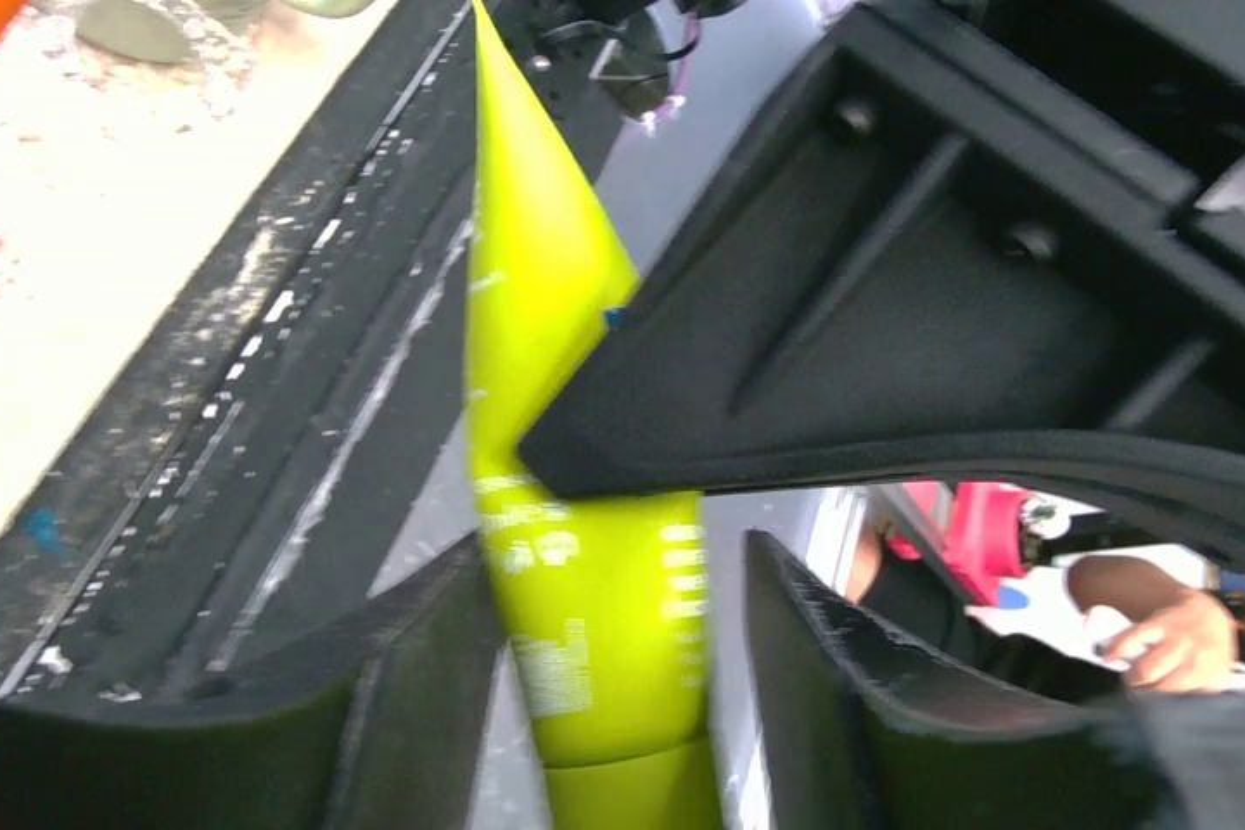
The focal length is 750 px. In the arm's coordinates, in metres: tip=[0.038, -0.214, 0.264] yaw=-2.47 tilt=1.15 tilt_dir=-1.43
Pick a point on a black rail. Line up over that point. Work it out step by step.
Black rail: pixel (267, 398)
Spot straight below the gripper: (190, 500)
Gap right in the picture ≈ 0.029 m
Gap up in the picture ≈ 0.046 m
Picture right, in the arm's axes = (cos(yaw), sin(yaw)) = (cos(-2.47), sin(-2.47)) = (-0.783, -0.622)
Picture up, in the arm's axes = (-sin(yaw), cos(yaw)) = (0.622, -0.783)
Move = gap right × picture right + gap up × picture up = 0.029 × (-0.783, -0.622) + 0.046 × (0.622, -0.783) = (0.006, -0.054) m
New position = tip + move = (0.038, -0.214) + (0.006, -0.054) = (0.044, -0.268) m
Length of the move = √(0.006² + (-0.054)²) = 0.054 m
Already lined up (within 0.02 m)? 0.054 ≥ 0.02, so no
